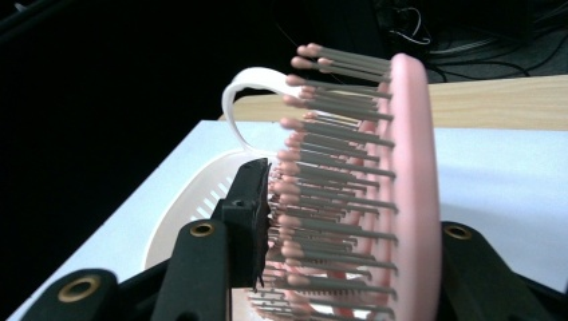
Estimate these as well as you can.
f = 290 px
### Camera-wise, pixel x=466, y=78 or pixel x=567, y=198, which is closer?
Pixel x=567, y=198.

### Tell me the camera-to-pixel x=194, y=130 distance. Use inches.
21.2 in.

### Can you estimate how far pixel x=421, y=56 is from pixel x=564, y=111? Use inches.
53.4 in.

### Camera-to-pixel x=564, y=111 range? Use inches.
9.7 in.

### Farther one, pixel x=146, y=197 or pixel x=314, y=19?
Pixel x=314, y=19.

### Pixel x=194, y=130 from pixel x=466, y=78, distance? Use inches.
50.6 in.

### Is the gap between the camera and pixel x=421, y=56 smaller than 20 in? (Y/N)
N.

